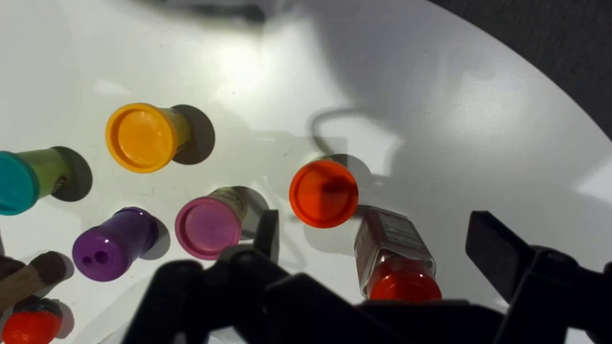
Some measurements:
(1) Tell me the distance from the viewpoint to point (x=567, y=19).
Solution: Roughly 37.5 in.
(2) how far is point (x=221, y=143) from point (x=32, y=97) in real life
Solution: Just about 6.7 in.
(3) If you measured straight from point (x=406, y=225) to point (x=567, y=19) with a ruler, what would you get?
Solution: It's about 40.2 in.
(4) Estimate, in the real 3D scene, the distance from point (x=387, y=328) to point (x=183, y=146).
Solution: approx 10.1 in
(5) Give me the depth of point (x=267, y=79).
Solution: Depth: 11.5 in.
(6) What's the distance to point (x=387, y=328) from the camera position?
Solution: 3.0 in, roughly.
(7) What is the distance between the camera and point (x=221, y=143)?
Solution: It's 12.2 in away.
